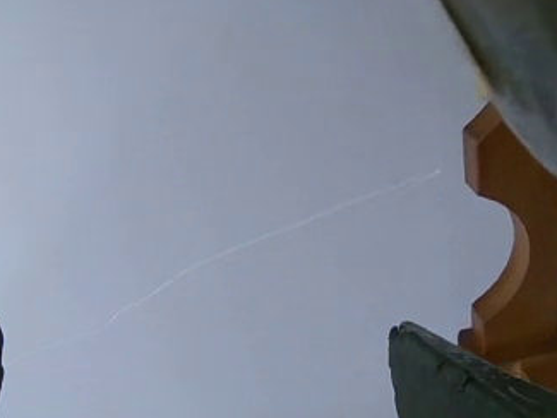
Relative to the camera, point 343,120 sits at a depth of 43.3 cm.
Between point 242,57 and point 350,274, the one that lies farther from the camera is point 350,274.
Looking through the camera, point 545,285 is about 31.8 cm away.
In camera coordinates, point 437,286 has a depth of 50.0 cm.
